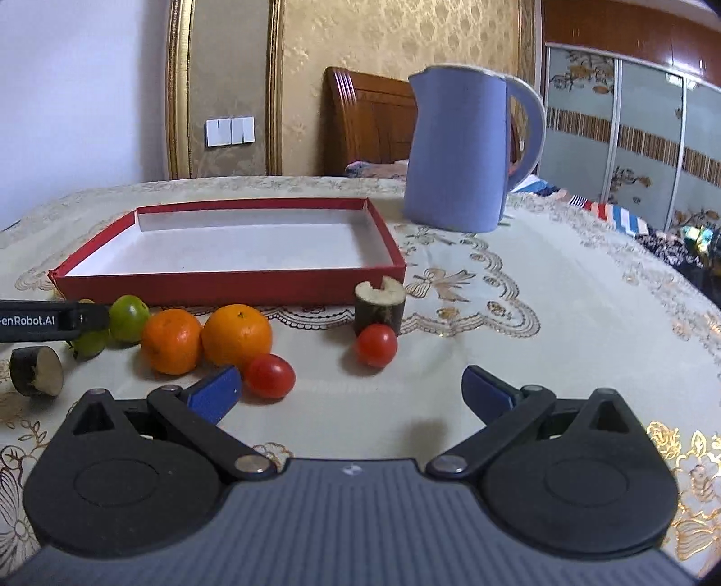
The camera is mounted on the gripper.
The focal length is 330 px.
Tell me the distance between the camera and the cherry tomato at (270, 377).
Its depth is about 0.17 m.

From this vantage point, how far off is the blue kettle at (455, 148)?
Approximately 0.40 m.

Verify: pixel (263, 163) has smaller depth from the camera than pixel (403, 330). Reply YES or NO.
NO

Which one's nearer, pixel (366, 8) or pixel (594, 368)?
That would be pixel (594, 368).

